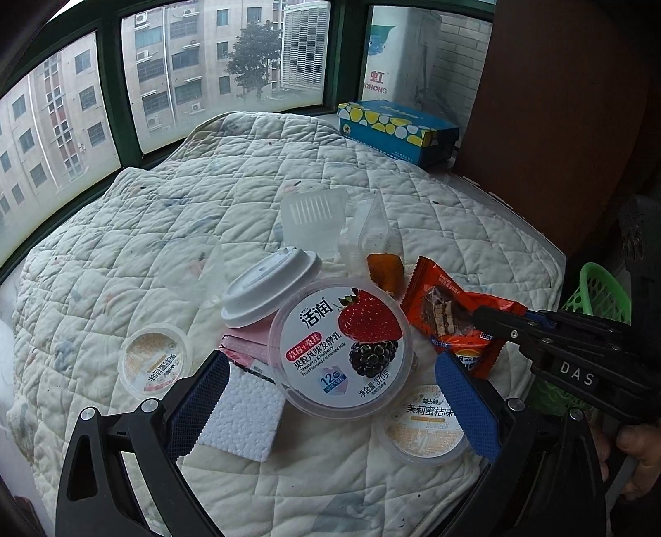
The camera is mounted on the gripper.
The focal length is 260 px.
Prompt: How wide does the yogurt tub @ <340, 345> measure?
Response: 8.7 cm

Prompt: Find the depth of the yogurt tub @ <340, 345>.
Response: 14.7 cm

